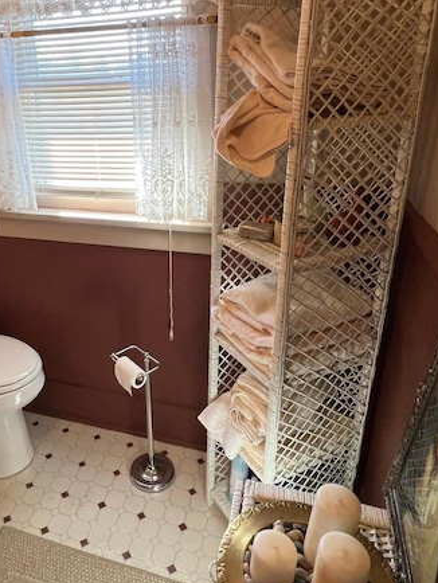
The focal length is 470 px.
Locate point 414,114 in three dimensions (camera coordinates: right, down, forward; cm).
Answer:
(42, -40, 109)

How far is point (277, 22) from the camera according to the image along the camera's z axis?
1.29 m

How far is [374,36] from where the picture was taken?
100cm

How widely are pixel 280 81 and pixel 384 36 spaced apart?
0.74 feet

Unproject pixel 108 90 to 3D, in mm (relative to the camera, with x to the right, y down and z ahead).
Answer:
(-391, -705, 1544)

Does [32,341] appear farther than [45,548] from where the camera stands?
Yes

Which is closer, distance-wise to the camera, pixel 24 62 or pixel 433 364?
pixel 433 364

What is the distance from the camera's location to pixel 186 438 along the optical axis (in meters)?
2.07

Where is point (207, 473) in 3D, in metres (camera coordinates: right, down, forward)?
(-0.06, 0.64, 1.78)

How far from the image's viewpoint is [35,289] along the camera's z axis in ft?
6.29

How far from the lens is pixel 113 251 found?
1.78 metres

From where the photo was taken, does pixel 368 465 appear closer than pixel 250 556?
No

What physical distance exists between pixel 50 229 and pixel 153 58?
2.52 ft

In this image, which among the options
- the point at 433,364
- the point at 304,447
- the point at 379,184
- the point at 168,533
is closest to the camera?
the point at 433,364

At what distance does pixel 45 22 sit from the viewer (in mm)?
1466

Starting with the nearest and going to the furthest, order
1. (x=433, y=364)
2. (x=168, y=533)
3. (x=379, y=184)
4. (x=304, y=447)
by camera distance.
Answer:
(x=433, y=364) < (x=379, y=184) < (x=304, y=447) < (x=168, y=533)

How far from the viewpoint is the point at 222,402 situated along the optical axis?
1.57 meters

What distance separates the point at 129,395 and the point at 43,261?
26.8 inches

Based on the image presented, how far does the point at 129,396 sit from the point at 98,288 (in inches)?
20.2

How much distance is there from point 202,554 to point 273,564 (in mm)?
917

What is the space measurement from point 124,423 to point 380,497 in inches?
42.3

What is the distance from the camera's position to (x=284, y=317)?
1.19 metres

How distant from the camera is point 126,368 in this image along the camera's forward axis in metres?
1.61
